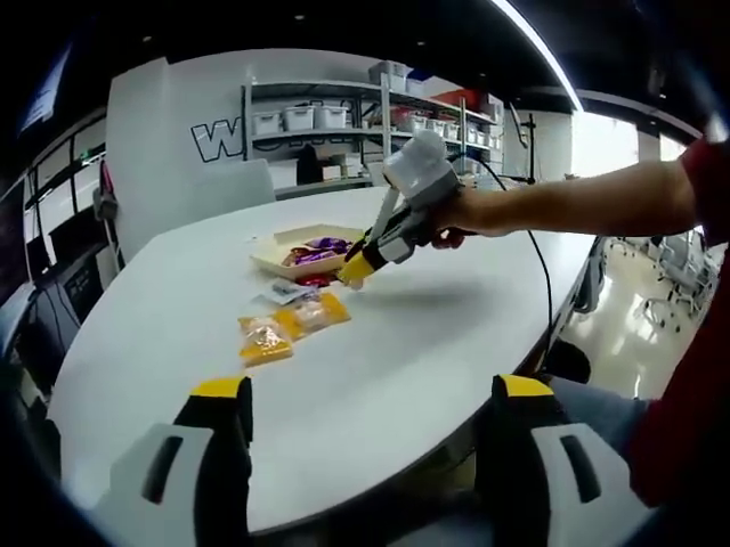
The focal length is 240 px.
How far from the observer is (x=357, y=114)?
2.629m

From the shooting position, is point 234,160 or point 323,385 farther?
point 234,160

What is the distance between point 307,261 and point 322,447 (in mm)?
275

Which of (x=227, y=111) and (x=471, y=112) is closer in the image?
(x=227, y=111)

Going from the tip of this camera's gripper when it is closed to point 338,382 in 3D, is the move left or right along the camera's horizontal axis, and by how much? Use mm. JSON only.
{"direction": "left", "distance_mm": 25}

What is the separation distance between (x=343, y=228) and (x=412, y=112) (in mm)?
3355

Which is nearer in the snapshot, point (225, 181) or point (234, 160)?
point (225, 181)

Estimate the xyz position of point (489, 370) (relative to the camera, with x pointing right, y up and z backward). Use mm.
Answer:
(112, -91, -192)

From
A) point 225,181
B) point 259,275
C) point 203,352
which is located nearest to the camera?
point 203,352

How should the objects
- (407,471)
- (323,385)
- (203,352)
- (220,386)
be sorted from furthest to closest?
(203,352) > (323,385) > (407,471) > (220,386)

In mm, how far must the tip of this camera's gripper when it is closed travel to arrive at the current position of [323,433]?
79

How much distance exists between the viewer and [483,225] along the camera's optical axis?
25.7 centimetres

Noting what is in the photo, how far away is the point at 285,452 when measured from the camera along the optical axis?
0.130m

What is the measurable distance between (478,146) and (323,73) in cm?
266.1

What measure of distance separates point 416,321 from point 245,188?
1.261 meters

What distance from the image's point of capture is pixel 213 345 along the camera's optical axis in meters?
0.227

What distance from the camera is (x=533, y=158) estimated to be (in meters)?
1.595

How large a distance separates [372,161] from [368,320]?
302.0 cm

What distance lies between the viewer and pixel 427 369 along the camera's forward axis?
203 mm

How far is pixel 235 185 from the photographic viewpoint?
1.108 meters

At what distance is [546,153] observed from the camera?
148.91 inches

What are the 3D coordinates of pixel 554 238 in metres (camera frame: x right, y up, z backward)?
(0.521, 0.098, -0.530)

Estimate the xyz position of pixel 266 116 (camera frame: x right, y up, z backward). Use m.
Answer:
(-0.965, 1.455, -1.742)

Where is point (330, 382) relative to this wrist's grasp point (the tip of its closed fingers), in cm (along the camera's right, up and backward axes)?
(-3.2, -4.5, -7.0)

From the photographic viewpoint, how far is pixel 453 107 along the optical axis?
2.796 meters

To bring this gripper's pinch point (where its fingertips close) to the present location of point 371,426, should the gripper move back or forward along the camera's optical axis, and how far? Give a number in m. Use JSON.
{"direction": "forward", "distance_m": 0.030}

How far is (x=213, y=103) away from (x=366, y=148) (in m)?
2.011
